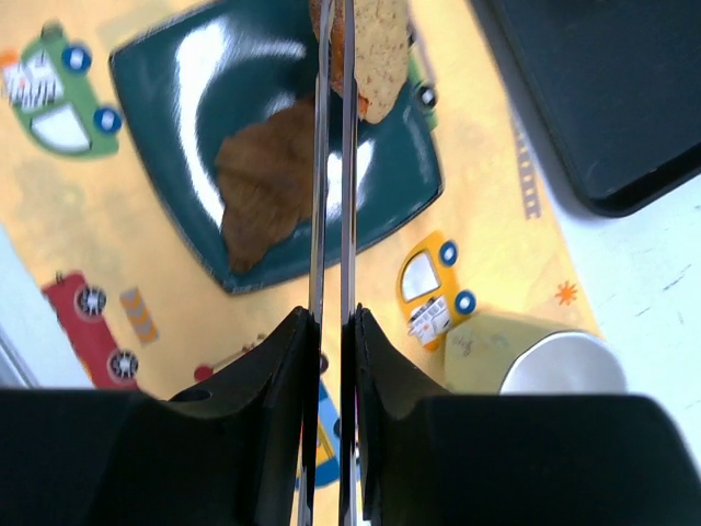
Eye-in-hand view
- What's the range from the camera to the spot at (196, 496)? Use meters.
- 0.04 m
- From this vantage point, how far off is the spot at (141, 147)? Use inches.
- 11 in
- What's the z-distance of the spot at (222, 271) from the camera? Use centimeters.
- 29 cm
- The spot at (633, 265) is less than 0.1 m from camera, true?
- no
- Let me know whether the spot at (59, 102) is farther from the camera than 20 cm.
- yes
